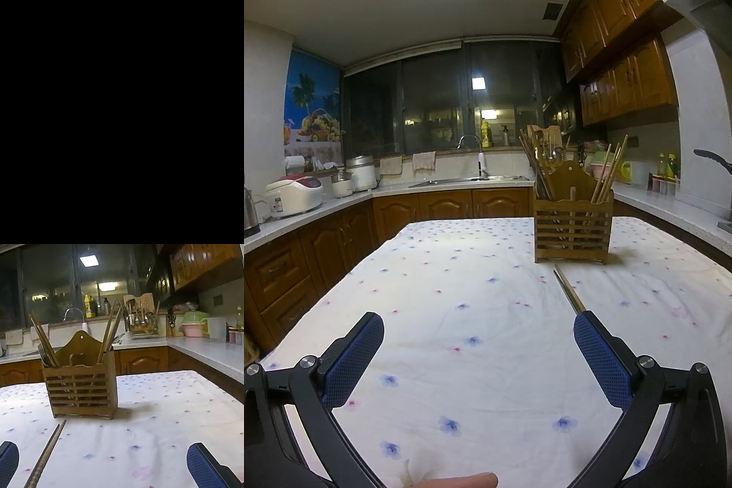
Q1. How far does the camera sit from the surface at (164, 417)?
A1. The estimated depth of the surface at (164, 417) from the camera is 38 cm.

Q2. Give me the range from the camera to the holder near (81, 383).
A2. The holder near (81, 383) appears at a camera distance of 40 cm.

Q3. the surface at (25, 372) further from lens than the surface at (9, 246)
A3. no

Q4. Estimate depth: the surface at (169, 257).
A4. Measured from the camera, the surface at (169, 257) is 184 cm away.

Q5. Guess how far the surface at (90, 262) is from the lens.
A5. The depth of the surface at (90, 262) is 198 cm.

